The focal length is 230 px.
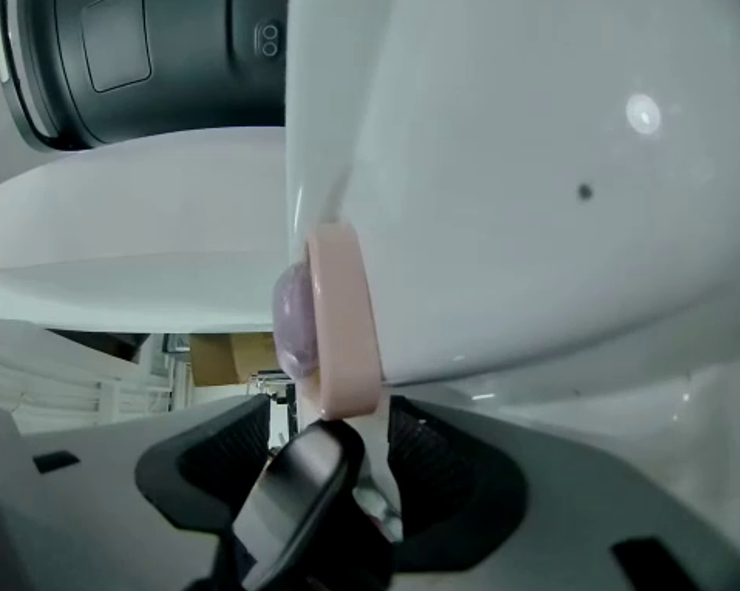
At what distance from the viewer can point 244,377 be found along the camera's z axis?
113.1cm

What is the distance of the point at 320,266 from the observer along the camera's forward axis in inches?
3.40

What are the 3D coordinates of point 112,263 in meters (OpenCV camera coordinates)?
(-0.250, -0.030, 0.144)

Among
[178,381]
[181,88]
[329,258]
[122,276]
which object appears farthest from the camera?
[178,381]

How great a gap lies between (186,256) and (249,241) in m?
0.062

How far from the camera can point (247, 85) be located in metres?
0.252

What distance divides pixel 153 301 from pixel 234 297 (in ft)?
0.367

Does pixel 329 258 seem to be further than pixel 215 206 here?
No

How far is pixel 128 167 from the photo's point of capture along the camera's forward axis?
186 mm

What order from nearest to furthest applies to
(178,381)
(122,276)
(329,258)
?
(329,258), (122,276), (178,381)

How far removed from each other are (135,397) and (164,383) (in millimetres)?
468

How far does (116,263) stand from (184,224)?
0.082 metres

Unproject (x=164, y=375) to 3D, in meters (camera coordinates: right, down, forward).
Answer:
(-2.694, 1.132, 2.320)

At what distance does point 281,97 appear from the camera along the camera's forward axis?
0.936 ft

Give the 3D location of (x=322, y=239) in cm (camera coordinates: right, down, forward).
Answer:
(-1.9, -2.2, 9.0)

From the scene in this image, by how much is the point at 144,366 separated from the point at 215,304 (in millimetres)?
3010

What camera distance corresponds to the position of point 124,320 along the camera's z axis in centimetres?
25.0

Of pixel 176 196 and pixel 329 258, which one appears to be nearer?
pixel 329 258

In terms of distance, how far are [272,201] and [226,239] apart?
0.067 metres

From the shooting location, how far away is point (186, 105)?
239mm

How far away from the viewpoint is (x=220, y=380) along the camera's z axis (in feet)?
3.347

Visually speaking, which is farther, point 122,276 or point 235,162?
point 235,162

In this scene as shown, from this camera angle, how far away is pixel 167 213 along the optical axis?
0.179m
